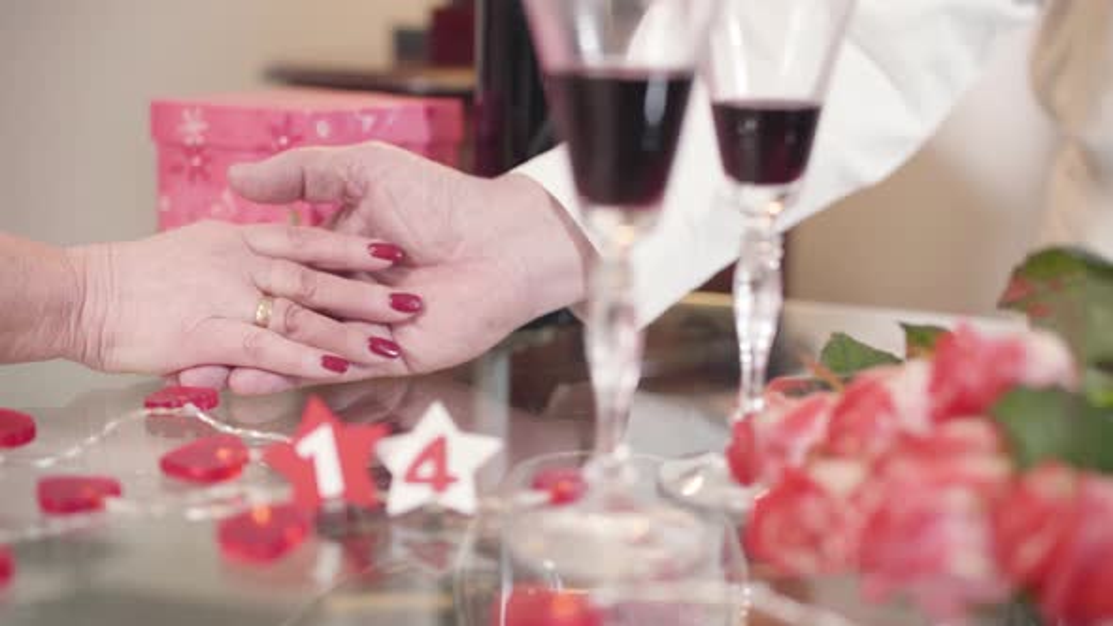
[request] I'm curious how wide the wine glass stem at x=614, y=351 is.
[reply] 1.8 cm.
[request] The wine glass stem at x=614, y=351 and the pink gift box at x=280, y=131: which one is nearer to the camera?
[reply] The wine glass stem.
[request] At what distance from the camera does the wine glass base at x=610, y=542 appear?
[reply] 68.6 cm.
[request] What is the real-world size of the pink gift box at x=280, y=131 at its longest?
[reply] 18.3 cm.
